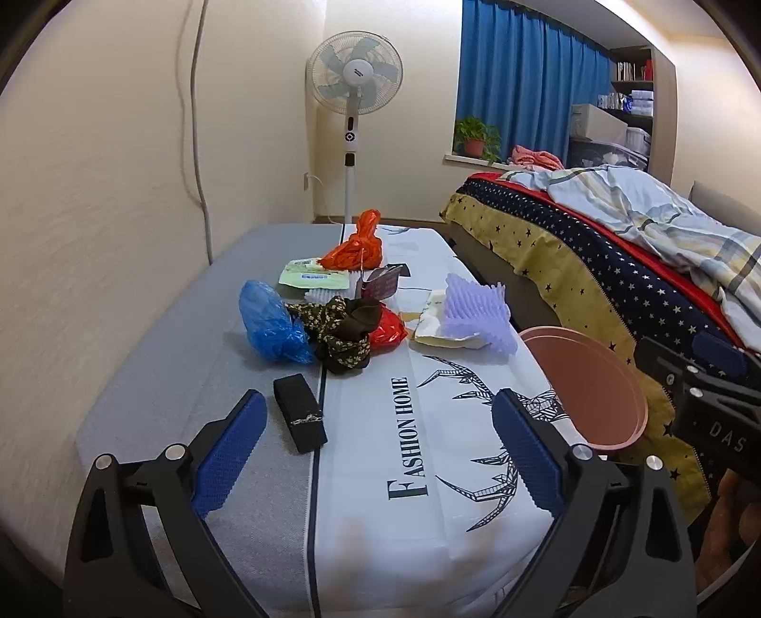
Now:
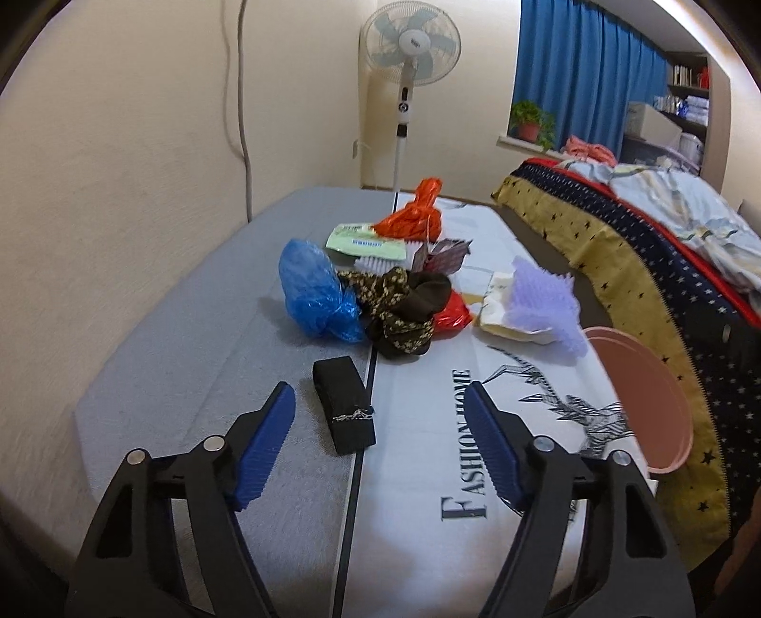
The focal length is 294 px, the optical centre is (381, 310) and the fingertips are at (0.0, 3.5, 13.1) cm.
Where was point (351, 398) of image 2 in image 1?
[305, 407]
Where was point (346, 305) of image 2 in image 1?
[296, 333]
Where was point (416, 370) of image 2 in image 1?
[360, 381]
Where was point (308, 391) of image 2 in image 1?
[271, 406]
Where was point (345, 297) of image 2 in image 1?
[294, 326]
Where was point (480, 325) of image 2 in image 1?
[414, 338]
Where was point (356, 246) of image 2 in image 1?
[305, 280]
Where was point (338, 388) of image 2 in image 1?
[293, 400]
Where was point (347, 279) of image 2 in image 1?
[297, 311]
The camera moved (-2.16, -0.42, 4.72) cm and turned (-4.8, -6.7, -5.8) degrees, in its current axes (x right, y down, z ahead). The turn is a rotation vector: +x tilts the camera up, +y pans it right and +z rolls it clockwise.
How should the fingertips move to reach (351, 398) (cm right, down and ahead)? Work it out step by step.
Match in image 1: (305, 407)
Lens distortion: too large to triangulate
Depth ≈ 17.9 cm
Right of the camera ≈ -1.9 cm
Down from the camera ≈ 5.6 cm
Offset = (right, down, depth) − fingertips = (-1.9, 5.6, 17.9) − (0.0, 3.5, 13.1) = (-1.9, 2.1, 4.8) cm
Would closing now pinch that exact spot? no
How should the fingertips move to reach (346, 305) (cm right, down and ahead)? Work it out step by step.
Match in image 1: (296, 333)
Lens distortion: too large to triangulate
Depth ≈ 23.2 cm
Right of the camera = (x − centre x) × depth / focal length = (346 − 381) × 23.2 / 294 = -2.8 cm
Down from the camera = (y − centre y) × depth / focal length = (305 − 310) × 23.2 / 294 = -0.4 cm
Offset = (right, down, depth) − fingertips = (-2.8, -0.4, 23.2) − (0.0, 3.5, 13.1) = (-2.8, -3.9, 10.1) cm
Would closing now pinch that exact spot? no
